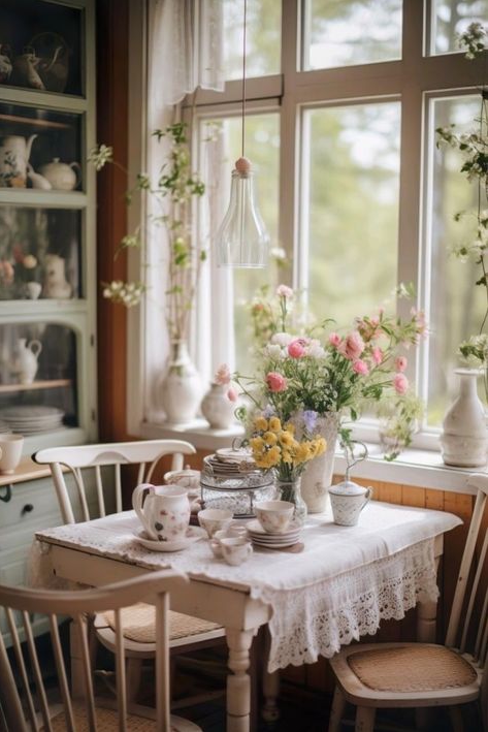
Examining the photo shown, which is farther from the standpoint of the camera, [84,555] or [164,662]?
[84,555]

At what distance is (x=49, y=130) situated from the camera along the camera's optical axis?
350 cm

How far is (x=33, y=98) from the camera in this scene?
340 centimetres

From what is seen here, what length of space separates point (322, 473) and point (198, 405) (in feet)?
3.60

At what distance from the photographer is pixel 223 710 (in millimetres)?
3180

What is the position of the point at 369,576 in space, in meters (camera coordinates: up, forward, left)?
(-0.56, 2.48, -0.33)

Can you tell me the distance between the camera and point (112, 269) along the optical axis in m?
3.74

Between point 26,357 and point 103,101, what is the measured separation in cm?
105

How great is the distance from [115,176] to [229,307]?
0.68m

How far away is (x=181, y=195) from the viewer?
140 inches

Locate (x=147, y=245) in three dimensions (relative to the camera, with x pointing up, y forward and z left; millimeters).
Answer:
(469, 3652, 377)

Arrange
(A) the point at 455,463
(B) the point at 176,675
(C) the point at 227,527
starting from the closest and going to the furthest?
(C) the point at 227,527, (A) the point at 455,463, (B) the point at 176,675

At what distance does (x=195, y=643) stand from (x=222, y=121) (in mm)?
1999

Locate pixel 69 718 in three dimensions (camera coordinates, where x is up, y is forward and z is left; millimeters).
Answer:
(-700, 1871, 347)

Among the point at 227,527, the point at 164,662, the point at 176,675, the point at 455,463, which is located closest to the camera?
the point at 164,662

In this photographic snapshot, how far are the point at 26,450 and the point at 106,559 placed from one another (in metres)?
1.19

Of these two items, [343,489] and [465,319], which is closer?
[343,489]

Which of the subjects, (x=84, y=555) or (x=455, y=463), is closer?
(x=84, y=555)

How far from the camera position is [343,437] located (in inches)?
109

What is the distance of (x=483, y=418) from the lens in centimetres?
291

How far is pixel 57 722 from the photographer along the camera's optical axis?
84.4 inches

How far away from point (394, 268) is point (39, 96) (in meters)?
1.42

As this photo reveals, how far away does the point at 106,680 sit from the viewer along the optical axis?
302 cm
